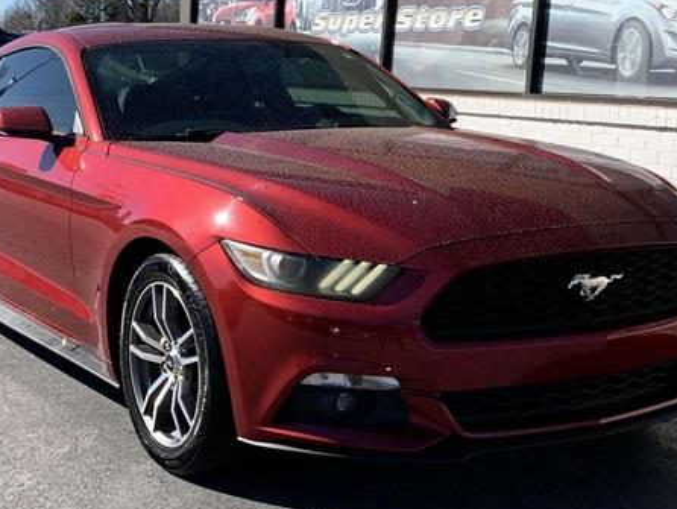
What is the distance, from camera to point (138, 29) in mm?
4781

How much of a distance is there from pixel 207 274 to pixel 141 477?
84 cm

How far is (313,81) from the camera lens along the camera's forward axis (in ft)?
15.7

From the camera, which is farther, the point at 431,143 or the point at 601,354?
the point at 431,143

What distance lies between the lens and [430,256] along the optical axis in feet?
9.95

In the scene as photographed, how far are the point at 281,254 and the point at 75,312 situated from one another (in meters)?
1.35

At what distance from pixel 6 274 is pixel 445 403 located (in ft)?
7.98

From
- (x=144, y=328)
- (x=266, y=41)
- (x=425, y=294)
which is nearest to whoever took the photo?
(x=425, y=294)

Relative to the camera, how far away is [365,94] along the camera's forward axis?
191 inches

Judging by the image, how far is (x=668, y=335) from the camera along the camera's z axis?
337 cm

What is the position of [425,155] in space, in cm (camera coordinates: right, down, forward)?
(32, -37, 381)

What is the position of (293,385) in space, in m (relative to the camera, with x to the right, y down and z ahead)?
(-0.13, 0.39, 3.08)

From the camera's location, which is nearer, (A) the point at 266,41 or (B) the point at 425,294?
(B) the point at 425,294

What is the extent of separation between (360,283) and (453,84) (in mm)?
6662

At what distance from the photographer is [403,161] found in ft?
12.0

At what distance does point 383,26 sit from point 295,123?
594 cm

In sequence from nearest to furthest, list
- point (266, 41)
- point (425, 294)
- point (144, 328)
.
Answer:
point (425, 294)
point (144, 328)
point (266, 41)

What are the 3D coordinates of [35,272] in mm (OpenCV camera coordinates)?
(-1294, 78, 4389)

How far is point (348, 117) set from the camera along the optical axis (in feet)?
15.0

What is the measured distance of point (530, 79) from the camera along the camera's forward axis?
8436 millimetres

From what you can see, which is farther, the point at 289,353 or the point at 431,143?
the point at 431,143

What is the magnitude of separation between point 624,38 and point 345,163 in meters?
4.92

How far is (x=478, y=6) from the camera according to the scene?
9061mm
